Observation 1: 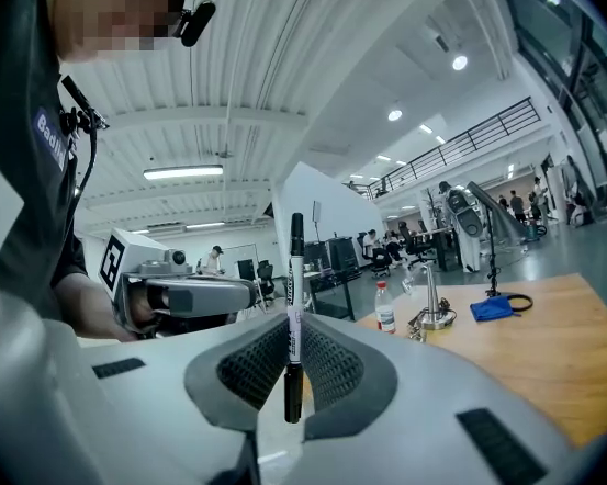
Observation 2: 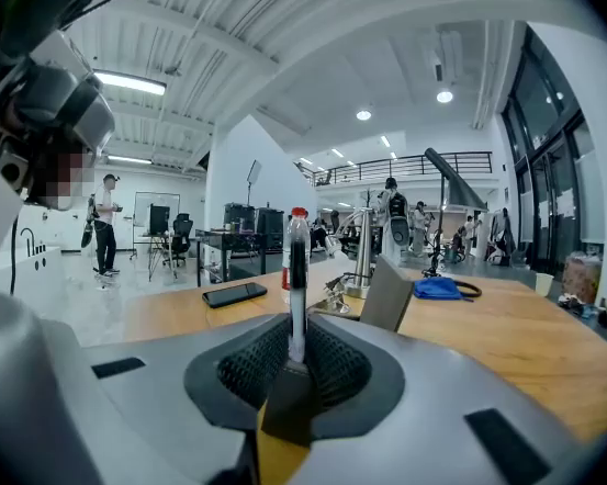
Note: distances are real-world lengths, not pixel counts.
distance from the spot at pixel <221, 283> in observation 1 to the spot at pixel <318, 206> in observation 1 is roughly 10.8 feet
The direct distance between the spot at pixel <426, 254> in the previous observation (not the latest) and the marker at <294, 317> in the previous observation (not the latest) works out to 13.5 feet.
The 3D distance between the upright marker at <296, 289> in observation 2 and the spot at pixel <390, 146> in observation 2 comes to 20.2 feet.
